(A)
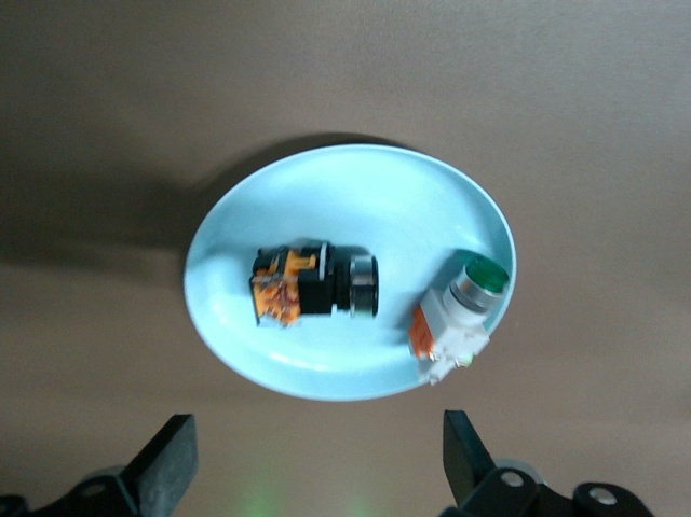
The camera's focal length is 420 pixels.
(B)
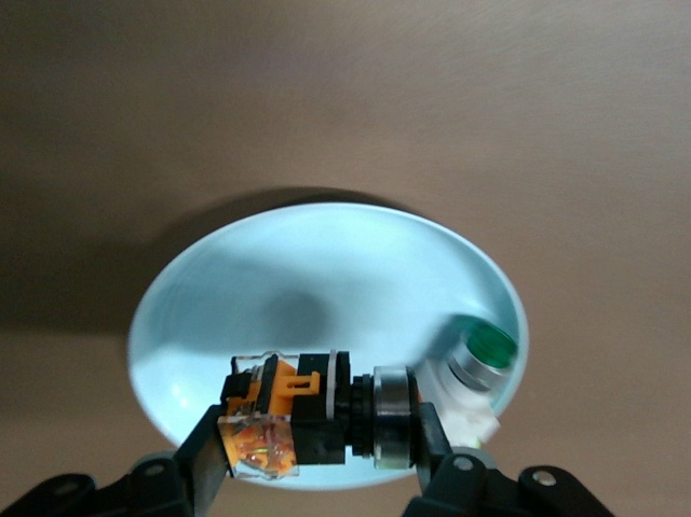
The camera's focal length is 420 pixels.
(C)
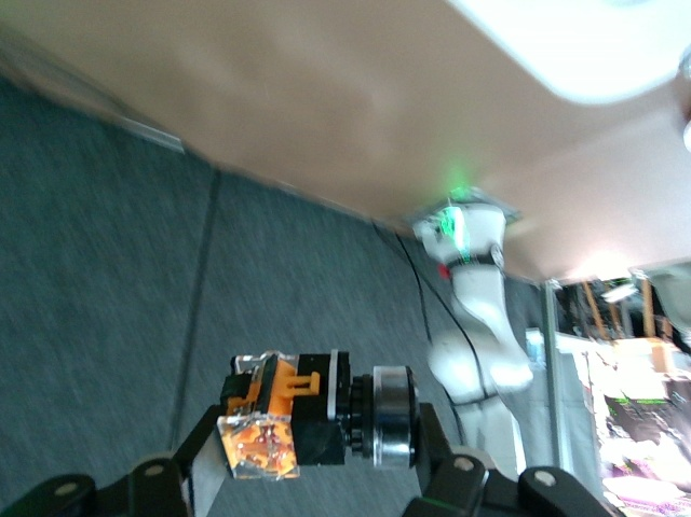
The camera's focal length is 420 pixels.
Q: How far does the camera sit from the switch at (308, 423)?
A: 13.2 centimetres.
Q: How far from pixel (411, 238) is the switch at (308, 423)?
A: It's about 106.7 centimetres.
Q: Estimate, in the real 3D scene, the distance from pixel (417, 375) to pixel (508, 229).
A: About 44.9 centimetres.
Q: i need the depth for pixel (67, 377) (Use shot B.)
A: The depth is 21.1 centimetres.
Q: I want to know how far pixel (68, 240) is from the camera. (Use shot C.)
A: 66.3 centimetres, roughly.
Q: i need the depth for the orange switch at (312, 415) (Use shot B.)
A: Around 13.4 centimetres.
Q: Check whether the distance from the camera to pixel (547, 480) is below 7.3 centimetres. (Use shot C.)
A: no
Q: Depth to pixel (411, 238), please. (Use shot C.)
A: Its depth is about 117.5 centimetres.
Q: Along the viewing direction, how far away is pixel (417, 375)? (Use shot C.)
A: Close to 109.7 centimetres.
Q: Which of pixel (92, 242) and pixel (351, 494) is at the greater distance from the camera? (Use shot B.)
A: The farther one is pixel (351, 494).
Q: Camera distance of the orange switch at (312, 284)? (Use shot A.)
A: The depth is 21.5 centimetres.
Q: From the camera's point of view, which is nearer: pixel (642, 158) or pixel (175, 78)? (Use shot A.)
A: The closer one is pixel (175, 78).
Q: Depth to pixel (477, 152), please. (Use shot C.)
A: About 76.2 centimetres.
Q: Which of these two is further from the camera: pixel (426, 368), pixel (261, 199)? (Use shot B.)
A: Pixel (426, 368) is further.
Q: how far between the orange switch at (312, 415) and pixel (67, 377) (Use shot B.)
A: Best guess: 15.3 centimetres.
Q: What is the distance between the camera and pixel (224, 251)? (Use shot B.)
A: 17.4 centimetres from the camera.
